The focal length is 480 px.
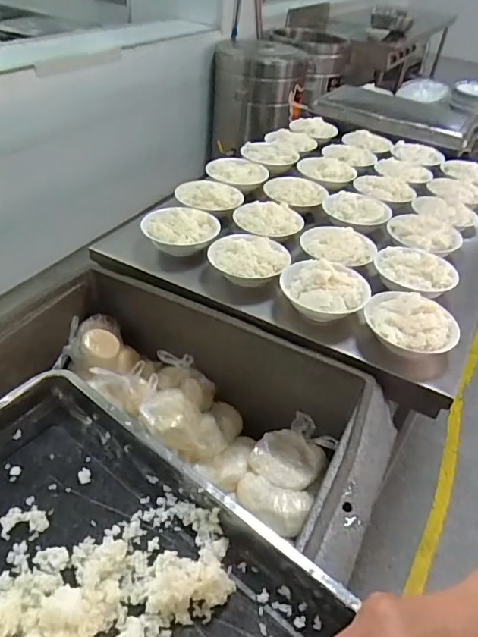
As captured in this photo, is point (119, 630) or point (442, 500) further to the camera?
point (442, 500)

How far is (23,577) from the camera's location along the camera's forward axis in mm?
549

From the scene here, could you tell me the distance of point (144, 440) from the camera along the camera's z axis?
63.5cm

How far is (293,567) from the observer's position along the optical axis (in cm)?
55.6

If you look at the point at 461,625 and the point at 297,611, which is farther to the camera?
the point at 297,611

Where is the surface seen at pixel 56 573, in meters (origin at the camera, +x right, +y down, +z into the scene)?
(-0.208, 0.291, 0.552)

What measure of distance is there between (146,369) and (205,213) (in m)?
0.402

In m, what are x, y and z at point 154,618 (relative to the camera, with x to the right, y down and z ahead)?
(-0.091, 0.324, 0.523)

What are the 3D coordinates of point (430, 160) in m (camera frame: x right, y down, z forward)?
(0.646, -0.534, 1.634)

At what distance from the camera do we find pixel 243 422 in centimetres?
105.6

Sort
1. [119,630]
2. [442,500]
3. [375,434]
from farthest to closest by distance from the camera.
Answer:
1. [442,500]
2. [375,434]
3. [119,630]

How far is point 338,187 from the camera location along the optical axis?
1.386 m

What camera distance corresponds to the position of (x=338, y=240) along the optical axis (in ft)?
3.553

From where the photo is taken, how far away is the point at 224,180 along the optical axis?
131.4 cm

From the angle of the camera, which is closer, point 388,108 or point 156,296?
point 156,296

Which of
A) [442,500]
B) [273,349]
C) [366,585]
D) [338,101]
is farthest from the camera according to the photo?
[338,101]

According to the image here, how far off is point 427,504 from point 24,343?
4.441 feet

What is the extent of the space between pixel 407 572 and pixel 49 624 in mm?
1212

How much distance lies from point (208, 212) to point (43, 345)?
48.5 centimetres

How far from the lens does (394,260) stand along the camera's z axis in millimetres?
1045

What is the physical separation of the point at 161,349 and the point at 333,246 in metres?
0.446

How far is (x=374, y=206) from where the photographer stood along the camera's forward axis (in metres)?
1.252

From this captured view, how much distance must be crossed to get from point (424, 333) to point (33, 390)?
648 millimetres
